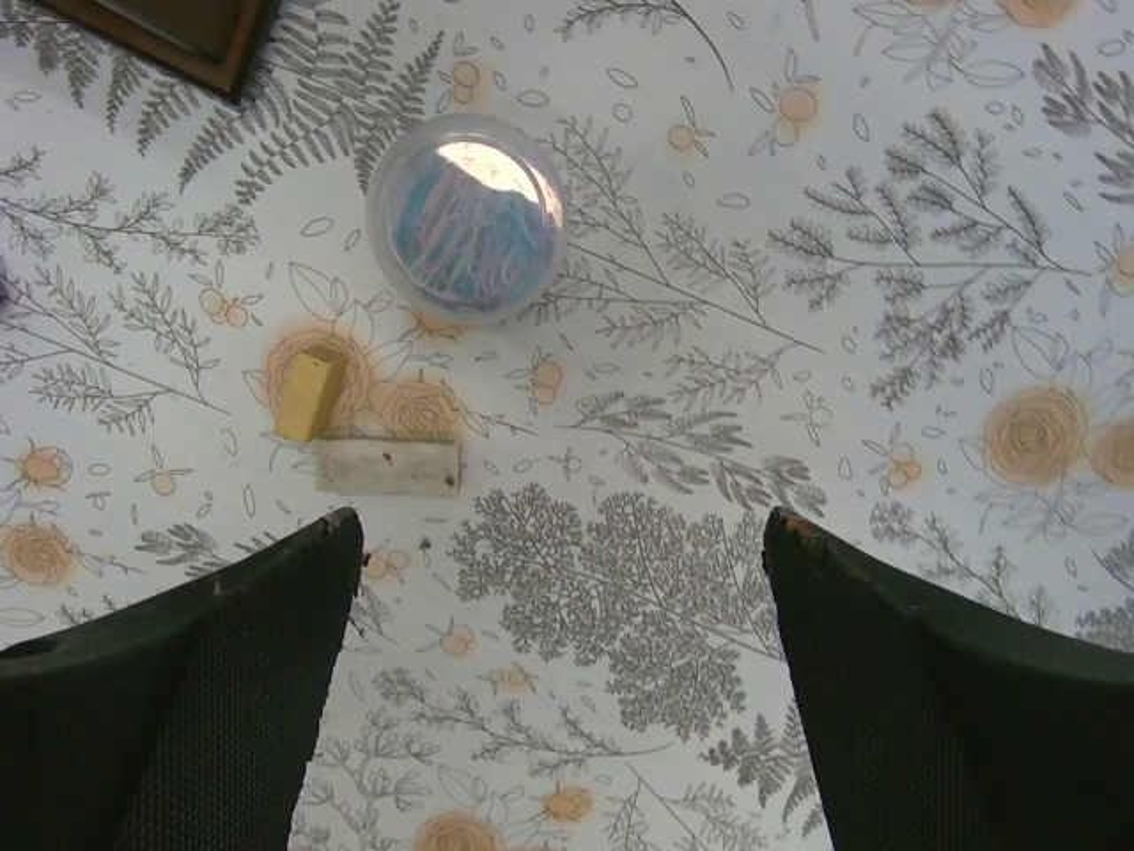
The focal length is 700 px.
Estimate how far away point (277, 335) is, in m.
0.263
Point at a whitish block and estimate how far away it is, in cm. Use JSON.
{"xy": [351, 468], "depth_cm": 26.3}
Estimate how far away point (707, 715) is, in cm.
30.0
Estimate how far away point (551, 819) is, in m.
0.313
